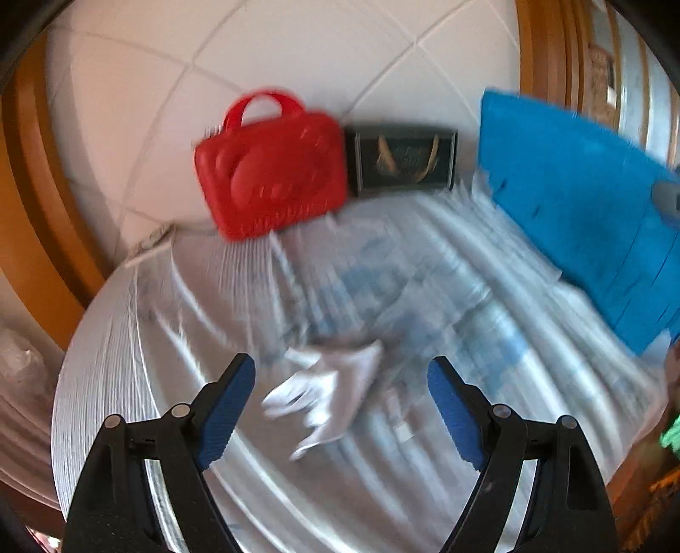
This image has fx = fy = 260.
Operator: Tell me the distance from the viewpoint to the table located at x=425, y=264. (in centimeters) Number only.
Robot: 42.5
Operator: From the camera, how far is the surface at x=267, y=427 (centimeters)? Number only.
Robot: 25.2
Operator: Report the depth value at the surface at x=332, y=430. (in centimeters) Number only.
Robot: 24.0
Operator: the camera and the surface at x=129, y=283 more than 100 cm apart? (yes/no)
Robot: No.
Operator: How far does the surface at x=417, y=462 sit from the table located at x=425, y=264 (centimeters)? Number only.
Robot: 31.0
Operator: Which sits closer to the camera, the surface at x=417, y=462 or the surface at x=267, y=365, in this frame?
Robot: surface at x=417, y=462
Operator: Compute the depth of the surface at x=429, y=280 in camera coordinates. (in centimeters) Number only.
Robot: 39.7
